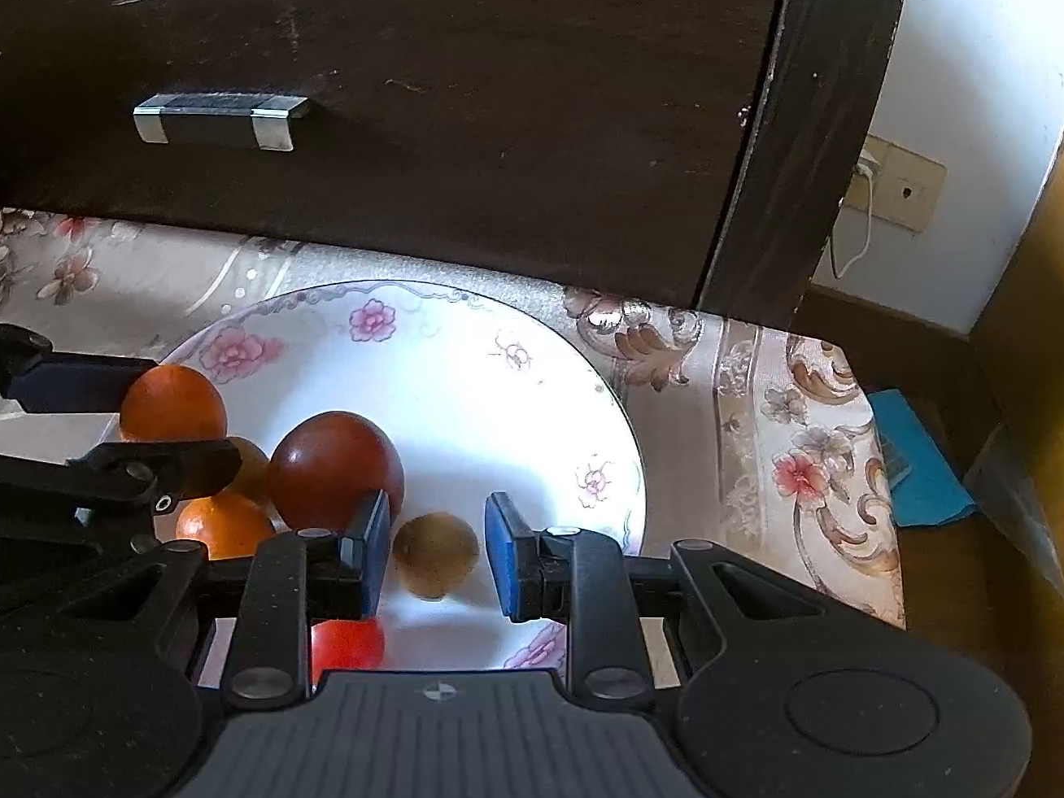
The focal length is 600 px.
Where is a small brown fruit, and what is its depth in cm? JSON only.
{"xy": [437, 553], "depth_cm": 17.6}
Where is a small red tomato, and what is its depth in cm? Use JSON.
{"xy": [347, 651], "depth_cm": 14.4}
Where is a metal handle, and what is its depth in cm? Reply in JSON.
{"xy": [221, 118], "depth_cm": 24.1}
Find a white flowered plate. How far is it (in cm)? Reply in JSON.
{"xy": [490, 381], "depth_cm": 22.8}
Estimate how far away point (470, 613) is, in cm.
17.3
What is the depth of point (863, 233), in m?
0.561
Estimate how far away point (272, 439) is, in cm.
22.5
